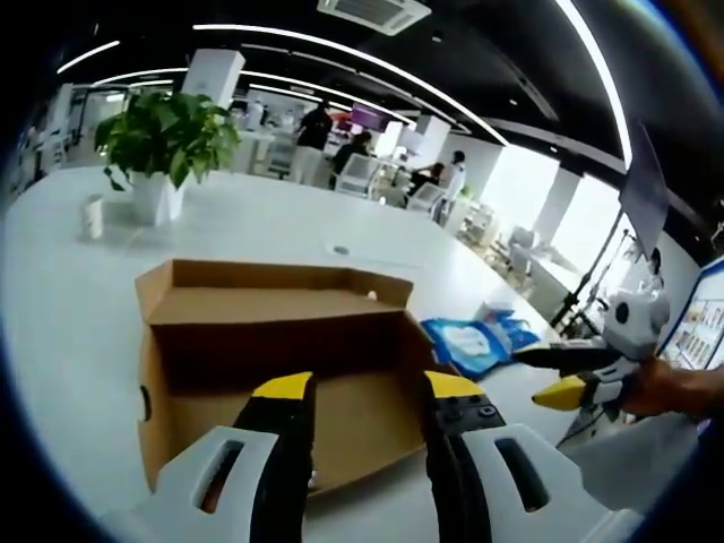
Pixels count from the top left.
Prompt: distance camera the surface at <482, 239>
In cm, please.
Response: 420.4 cm

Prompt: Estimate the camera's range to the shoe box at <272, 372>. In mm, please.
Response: 232 mm

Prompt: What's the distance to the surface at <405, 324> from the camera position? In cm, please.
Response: 28.9 cm

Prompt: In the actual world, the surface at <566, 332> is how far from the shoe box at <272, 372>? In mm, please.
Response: 2660 mm

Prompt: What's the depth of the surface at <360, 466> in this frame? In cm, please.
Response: 18.1 cm

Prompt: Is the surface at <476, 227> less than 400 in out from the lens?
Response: Yes

